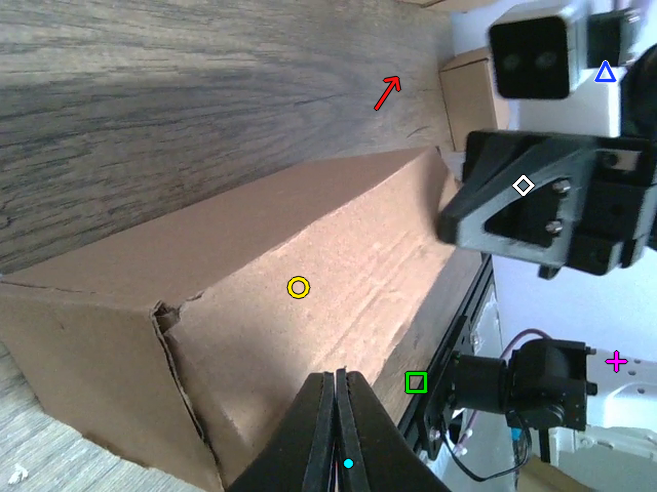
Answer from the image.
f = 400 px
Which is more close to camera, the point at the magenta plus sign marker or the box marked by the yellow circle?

the box marked by the yellow circle

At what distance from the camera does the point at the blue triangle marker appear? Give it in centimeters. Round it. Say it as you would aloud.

nineteen centimetres

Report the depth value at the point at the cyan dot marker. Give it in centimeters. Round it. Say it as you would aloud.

six centimetres

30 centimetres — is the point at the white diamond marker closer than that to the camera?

yes

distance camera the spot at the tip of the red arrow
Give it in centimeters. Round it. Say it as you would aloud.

forty centimetres

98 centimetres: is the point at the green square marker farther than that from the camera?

no

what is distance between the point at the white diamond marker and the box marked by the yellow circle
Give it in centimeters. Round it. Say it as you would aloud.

thirteen centimetres

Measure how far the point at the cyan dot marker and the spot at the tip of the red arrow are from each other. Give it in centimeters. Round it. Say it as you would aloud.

forty-one centimetres

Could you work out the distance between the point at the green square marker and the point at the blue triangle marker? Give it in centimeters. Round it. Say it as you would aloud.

thirty-three centimetres

